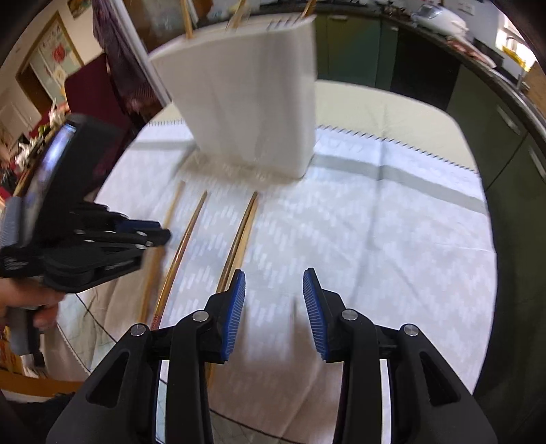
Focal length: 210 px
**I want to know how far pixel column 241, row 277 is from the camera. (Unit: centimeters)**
11.0 cm

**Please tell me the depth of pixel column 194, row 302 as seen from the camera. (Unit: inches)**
7.1 in

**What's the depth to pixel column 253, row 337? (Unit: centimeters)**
15.9 cm

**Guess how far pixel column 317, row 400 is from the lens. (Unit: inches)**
4.9 in

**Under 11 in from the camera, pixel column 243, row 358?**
Yes

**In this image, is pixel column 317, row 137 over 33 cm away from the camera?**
No

